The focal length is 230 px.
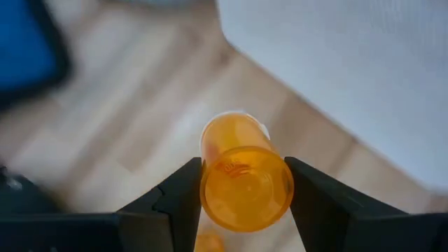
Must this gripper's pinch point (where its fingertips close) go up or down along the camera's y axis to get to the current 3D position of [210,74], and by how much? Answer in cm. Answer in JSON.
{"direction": "up", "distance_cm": 8.9}

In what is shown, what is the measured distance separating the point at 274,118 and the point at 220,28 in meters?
0.142

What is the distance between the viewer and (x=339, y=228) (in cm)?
6.3

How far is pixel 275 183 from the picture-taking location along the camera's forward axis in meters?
0.092

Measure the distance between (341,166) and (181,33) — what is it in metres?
0.270

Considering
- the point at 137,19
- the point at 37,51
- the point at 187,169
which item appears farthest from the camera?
the point at 137,19

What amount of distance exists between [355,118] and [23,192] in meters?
0.400

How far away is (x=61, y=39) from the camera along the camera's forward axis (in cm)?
29.3

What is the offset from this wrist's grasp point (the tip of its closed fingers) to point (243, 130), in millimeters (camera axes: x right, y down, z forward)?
(-1, -18, 3)

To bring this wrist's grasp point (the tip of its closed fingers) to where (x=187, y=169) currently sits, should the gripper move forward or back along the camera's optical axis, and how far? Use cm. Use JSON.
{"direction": "back", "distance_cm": 2.0}

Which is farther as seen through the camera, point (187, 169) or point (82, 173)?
point (82, 173)

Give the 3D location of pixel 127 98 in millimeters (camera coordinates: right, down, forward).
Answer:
(-126, -39, 291)

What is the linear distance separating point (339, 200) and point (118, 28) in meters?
0.337

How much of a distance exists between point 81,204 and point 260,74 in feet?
0.900

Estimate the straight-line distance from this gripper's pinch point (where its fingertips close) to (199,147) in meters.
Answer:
0.179

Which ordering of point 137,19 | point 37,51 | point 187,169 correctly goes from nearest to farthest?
point 187,169 → point 37,51 → point 137,19

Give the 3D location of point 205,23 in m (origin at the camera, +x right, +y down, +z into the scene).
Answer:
(-0.027, -0.143, 0.308)

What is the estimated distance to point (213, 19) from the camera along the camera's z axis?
0.309 m

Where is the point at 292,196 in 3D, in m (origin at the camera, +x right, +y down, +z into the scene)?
(0.027, 0.027, 0.090)

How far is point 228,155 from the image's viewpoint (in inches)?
3.53

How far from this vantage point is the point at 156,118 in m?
0.289

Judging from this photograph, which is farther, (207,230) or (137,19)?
(137,19)

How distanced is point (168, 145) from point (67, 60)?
170 mm

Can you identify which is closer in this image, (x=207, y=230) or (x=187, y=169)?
(x=187, y=169)

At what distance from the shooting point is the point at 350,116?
11.17 inches

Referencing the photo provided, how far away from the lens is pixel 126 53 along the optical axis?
11.80 inches

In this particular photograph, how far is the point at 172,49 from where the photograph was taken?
0.302 m
